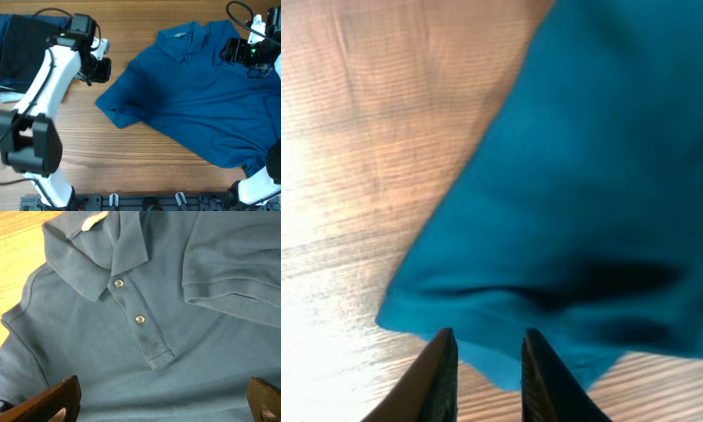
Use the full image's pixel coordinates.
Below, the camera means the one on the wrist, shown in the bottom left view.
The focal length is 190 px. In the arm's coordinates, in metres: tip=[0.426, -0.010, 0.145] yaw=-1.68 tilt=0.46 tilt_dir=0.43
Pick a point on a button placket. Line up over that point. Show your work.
Button placket: pixel (140, 319)
Going straight down, the gripper lands at: (198, 338)
Gap right in the image: about -0.081 m
Gap up in the image: about 0.023 m
Image right, in the arm's axes = (cos(yaw), sin(yaw)) = (cos(-1.68), sin(-1.68)) = (-0.109, -0.994)
Image up, in the arm's axes = (-sin(yaw), cos(yaw)) = (0.994, -0.109)
Move = gap right * image right + gap up * image up = -0.081 * (-0.109, -0.994) + 0.023 * (0.994, -0.109) = (0.032, 0.078) m
Target = tip + move = (0.426, -0.010) + (0.032, 0.078) = (0.458, 0.068) m
Length of the move = sqrt(0.032^2 + 0.078^2) = 0.084 m
Already lined up (within 0.02 m)? 0.084 >= 0.02, so no
